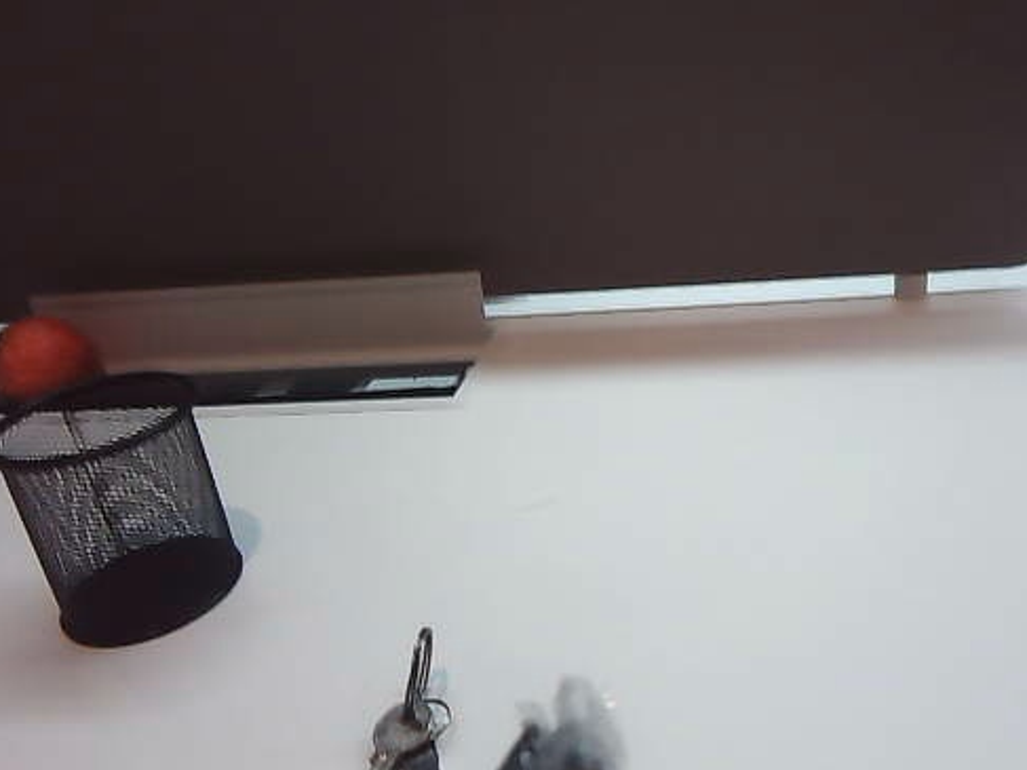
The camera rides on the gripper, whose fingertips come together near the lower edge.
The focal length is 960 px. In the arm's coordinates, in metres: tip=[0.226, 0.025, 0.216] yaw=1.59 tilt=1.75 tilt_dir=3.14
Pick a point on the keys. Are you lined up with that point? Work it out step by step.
Keys: pixel (399, 728)
Spot straight below the gripper: below the image
Offset right in the image ~ -0.110 m
Offset up in the image ~ 0.218 m
Image right, in the arm's axes = (cos(yaw), sin(yaw)) = (cos(1.59), sin(1.59)) = (-0.019, 1.000)
Image up, in the arm's axes = (-sin(yaw), cos(yaw)) = (-1.000, -0.019)
Move = offset right * image right + offset up * image up = -0.110 * (-0.019, 1.000) + 0.218 * (-1.000, -0.019) = (-0.216, -0.114) m
Target = tip + move = (0.226, 0.025) + (-0.216, -0.114) = (0.010, -0.089) m
Length of the move = sqrt((-0.216)**2 + (-0.114)**2) = 0.244 m
Lined up (within 0.02 m)? 0.244 >= 0.02, so no
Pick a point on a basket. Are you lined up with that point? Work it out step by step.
Basket: pixel (117, 507)
Spot straight below the gripper: below the image
Offset right in the image ~ -0.244 m
Offset up in the image ~ 0.296 m
Image right, in the arm's axes = (cos(yaw), sin(yaw)) = (cos(1.59), sin(1.59)) = (-0.019, 1.000)
Image up, in the arm's axes = (-sin(yaw), cos(yaw)) = (-1.000, -0.019)
Move = offset right * image right + offset up * image up = -0.244 * (-0.019, 1.000) + 0.296 * (-1.000, -0.019) = (-0.291, -0.250) m
Target = tip + move = (0.226, 0.025) + (-0.291, -0.250) = (-0.065, -0.225) m
Length of the move = sqrt((-0.291)**2 + (-0.250)**2) = 0.384 m
Lined up (within 0.02 m)? 0.384 >= 0.02, so no
